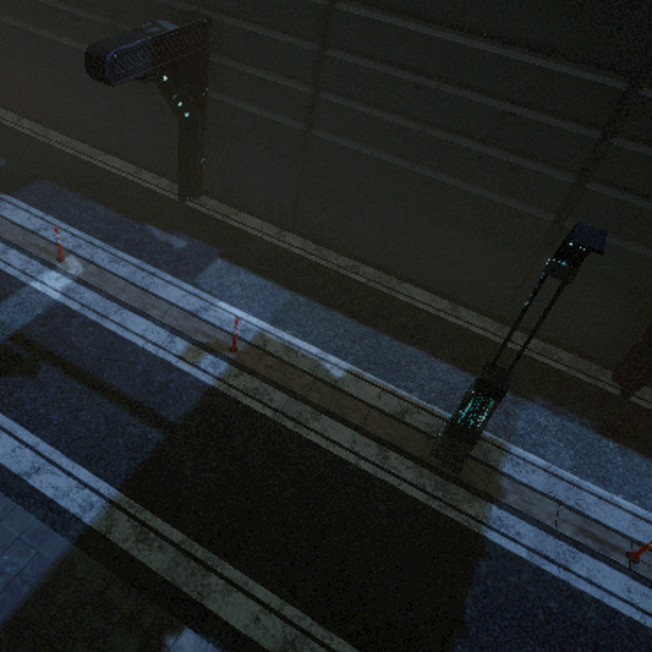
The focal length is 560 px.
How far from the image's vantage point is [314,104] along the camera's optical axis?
1338 cm

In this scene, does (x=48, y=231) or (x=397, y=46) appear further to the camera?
(x=48, y=231)

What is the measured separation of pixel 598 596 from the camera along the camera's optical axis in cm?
1000

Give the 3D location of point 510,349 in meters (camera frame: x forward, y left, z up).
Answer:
(13.91, -4.23, -0.52)

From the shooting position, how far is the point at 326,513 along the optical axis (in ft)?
32.6

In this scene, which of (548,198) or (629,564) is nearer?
(629,564)

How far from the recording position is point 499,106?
37.8 feet

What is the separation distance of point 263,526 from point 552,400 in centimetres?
706

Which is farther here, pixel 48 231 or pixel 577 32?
pixel 48 231

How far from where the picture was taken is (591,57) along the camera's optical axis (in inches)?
417

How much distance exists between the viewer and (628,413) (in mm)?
13180

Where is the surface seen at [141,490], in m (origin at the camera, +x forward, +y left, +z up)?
(9.46, 3.18, -2.80)

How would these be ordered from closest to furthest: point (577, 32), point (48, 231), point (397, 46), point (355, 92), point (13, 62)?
point (577, 32), point (397, 46), point (355, 92), point (48, 231), point (13, 62)

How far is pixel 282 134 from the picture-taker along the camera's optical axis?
13828 mm

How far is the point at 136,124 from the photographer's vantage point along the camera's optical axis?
15.8 meters

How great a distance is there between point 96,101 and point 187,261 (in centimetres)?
648

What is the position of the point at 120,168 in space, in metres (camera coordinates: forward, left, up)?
(16.37, 6.30, 4.82)

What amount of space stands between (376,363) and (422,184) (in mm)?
4251

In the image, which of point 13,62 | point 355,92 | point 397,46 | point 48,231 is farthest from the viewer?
point 13,62

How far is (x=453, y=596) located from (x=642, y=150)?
8.58m

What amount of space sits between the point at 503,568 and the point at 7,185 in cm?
1498

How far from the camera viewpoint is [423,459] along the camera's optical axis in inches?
439

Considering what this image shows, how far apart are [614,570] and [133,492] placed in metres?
8.28
